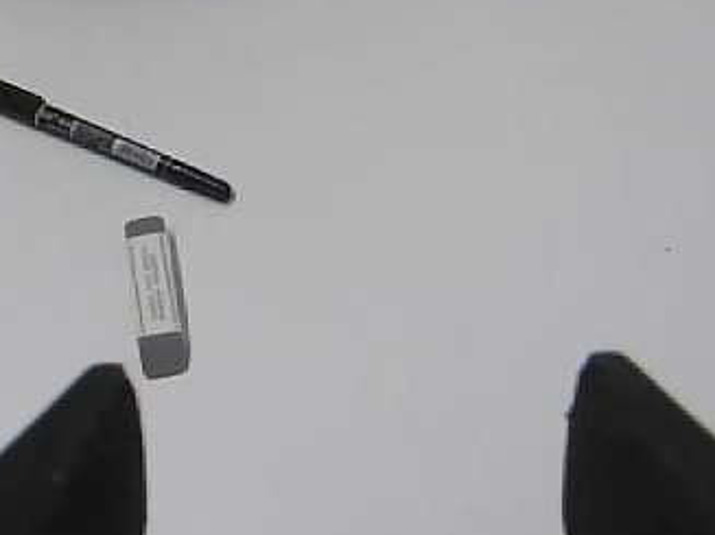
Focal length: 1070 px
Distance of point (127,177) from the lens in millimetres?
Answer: 439
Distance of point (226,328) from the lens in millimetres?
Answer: 397
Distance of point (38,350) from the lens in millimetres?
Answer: 393
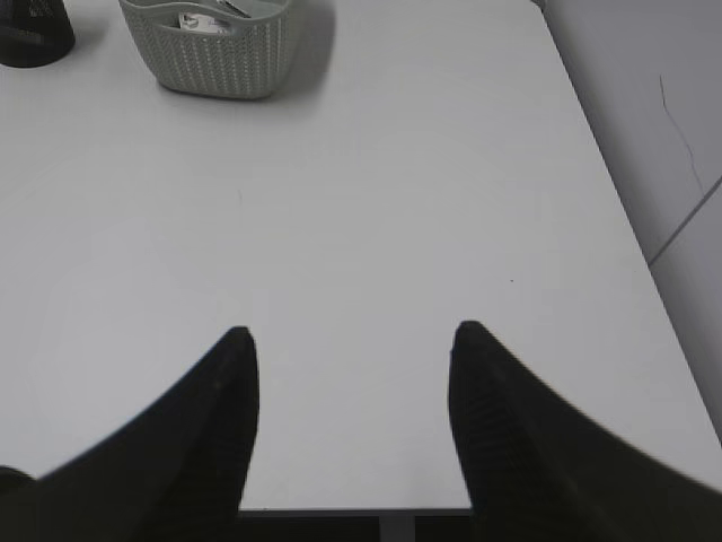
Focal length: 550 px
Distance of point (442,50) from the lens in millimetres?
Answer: 587
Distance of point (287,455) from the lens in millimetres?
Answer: 327
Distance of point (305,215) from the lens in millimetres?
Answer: 439
